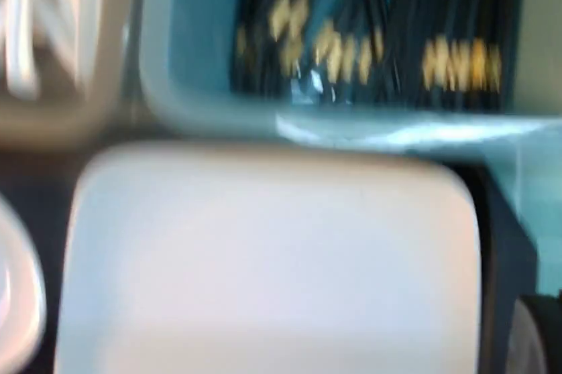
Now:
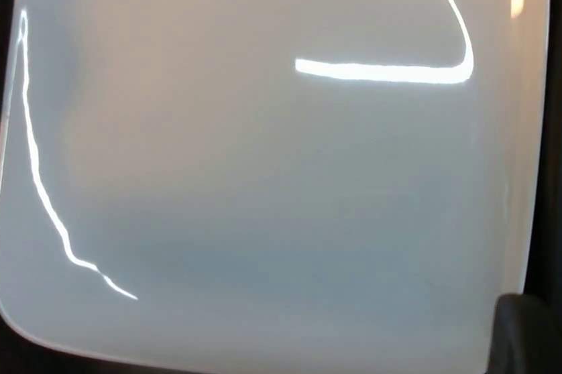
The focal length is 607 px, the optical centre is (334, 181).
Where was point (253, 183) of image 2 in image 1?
out of view
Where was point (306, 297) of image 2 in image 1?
out of view
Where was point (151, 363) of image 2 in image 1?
out of view
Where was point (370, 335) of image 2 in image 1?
out of view
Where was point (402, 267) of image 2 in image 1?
out of view
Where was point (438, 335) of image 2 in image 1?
out of view
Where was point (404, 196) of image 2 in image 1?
out of view
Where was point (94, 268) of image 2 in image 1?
out of view
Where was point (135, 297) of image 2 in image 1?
out of view
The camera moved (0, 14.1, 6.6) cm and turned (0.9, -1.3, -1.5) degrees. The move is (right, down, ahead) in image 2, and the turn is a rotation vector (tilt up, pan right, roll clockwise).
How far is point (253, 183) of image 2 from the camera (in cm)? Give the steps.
Same point in image 1: out of view, so can't triangulate
Depth: about 28.1 cm
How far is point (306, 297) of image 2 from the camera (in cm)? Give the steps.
Same point in image 1: out of view, so can't triangulate
Depth: about 28.0 cm
